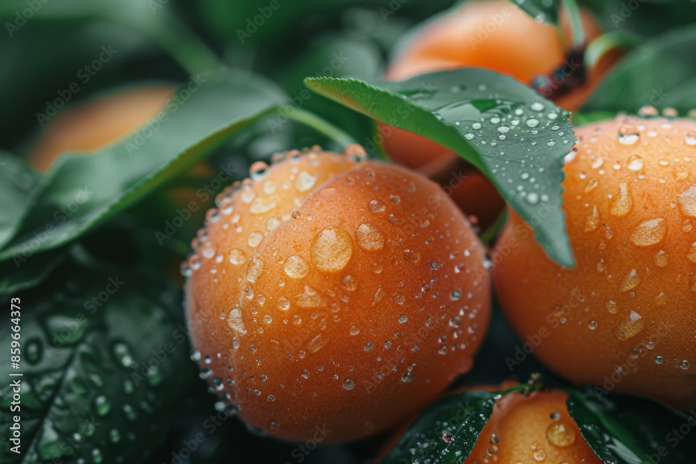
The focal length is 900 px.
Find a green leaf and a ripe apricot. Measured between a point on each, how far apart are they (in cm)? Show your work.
Green leaf: pixel (480, 135), depth ~ 13.0 cm
Ripe apricot: pixel (335, 296), depth ~ 13.3 cm
Offset across the image ~ 3.1 cm
Depth offset = 13.3 - 13.0 = 0.3 cm
Straight-line distance = sqrt(offset across the image**2 + depth offset**2) = sqrt(3.1**2 + 0.3**2) = 3.1 cm
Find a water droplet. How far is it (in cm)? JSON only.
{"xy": [331, 250], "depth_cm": 13.4}
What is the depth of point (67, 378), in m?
0.153
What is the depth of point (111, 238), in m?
0.181
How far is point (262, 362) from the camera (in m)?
0.136
